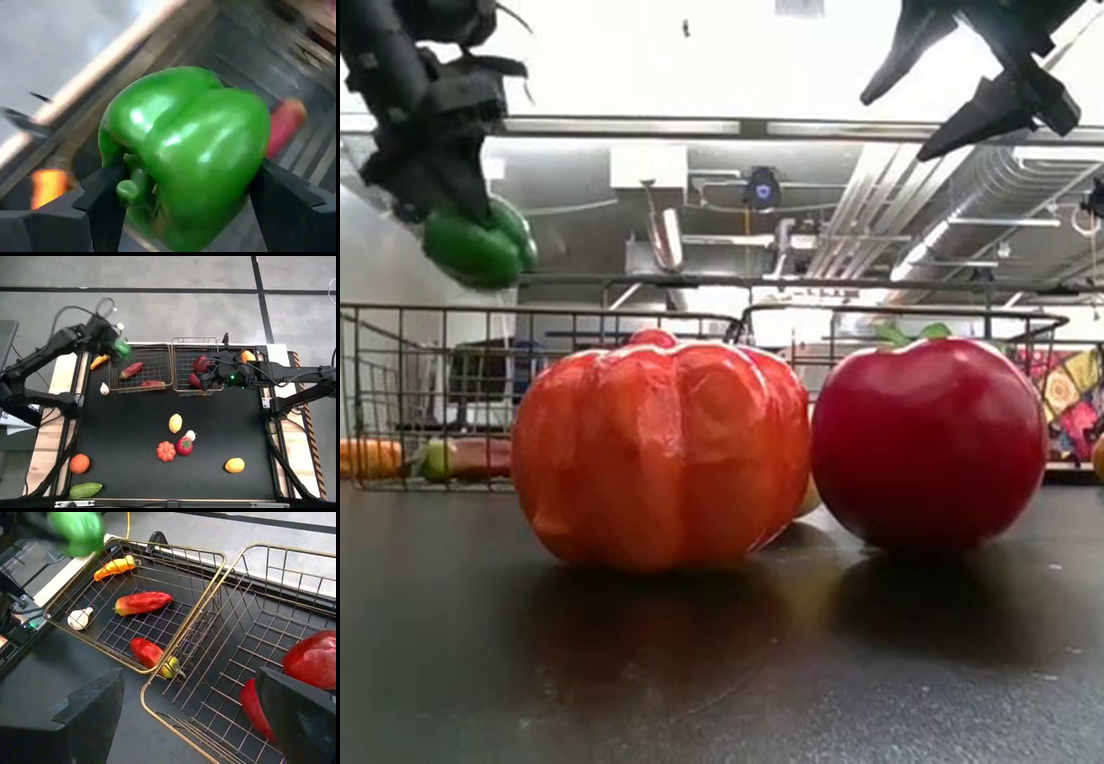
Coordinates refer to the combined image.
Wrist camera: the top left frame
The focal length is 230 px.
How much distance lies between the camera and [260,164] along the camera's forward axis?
8.9cm

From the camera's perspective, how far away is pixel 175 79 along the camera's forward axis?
93 mm

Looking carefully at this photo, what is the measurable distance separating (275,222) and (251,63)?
0.320 meters

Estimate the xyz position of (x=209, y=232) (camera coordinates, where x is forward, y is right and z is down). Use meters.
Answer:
(0.094, 0.017, 0.045)

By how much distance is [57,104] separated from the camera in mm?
318

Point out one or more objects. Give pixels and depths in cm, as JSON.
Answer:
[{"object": "green pepper", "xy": [186, 151], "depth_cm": 7.6}]

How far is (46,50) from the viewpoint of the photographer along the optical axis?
1234 millimetres

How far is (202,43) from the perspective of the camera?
1.179 ft

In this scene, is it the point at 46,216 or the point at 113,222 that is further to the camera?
the point at 113,222

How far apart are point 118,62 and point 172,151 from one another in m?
0.289

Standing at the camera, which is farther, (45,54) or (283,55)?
(45,54)

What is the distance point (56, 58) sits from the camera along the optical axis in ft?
4.014

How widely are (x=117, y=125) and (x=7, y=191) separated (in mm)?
300

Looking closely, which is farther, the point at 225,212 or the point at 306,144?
the point at 306,144

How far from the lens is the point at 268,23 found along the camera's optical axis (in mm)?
371

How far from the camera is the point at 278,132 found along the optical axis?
0.291 meters

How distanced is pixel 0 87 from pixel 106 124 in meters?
1.412

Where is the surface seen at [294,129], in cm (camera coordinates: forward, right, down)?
(30.1, 16.8, 0.5)
